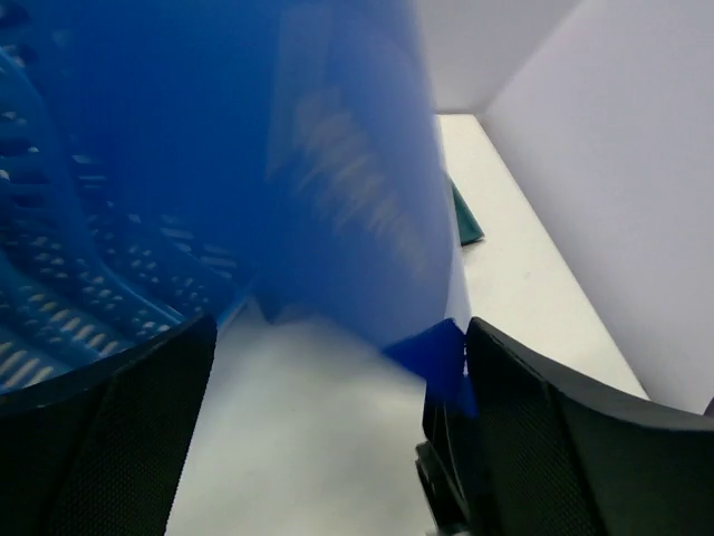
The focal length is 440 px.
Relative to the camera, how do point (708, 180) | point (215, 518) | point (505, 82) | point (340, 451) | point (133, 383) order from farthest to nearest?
point (505, 82) > point (708, 180) > point (340, 451) > point (215, 518) > point (133, 383)

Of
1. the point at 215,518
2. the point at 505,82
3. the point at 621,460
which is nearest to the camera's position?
the point at 621,460

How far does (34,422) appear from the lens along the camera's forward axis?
67 millimetres

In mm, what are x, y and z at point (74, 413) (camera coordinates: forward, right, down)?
(76, -50, 25)

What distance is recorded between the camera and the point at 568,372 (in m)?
0.093

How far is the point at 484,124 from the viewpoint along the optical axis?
0.955 meters

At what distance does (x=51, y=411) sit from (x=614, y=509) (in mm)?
90

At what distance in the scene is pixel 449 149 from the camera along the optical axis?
0.842 meters

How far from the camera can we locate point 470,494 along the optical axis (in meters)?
0.173

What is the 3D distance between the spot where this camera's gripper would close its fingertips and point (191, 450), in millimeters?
358

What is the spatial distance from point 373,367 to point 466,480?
381 mm

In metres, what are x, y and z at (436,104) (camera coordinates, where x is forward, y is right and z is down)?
(0.848, 0.159, -0.324)

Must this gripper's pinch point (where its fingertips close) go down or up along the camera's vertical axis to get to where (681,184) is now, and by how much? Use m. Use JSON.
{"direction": "up", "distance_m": 0.154}

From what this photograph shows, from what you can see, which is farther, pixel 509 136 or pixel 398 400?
pixel 509 136

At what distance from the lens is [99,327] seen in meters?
0.435

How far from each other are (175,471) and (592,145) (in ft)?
2.833

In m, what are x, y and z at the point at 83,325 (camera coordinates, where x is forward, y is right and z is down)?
(0.430, -0.270, 0.054)

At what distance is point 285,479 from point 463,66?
2.350ft

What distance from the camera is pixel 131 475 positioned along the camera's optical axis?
0.313ft

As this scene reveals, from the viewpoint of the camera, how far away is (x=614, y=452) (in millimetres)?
62

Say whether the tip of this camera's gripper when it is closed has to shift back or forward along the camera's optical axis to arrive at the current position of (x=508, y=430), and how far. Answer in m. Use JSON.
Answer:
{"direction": "back", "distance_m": 0.043}

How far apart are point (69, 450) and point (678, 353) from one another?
0.905 metres

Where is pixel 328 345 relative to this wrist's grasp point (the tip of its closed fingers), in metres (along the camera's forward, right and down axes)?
(0.395, -0.027, 0.075)

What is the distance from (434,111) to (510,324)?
440mm

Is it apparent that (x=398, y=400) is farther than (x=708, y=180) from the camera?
No

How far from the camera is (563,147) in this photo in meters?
0.825

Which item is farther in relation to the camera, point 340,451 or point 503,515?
point 340,451
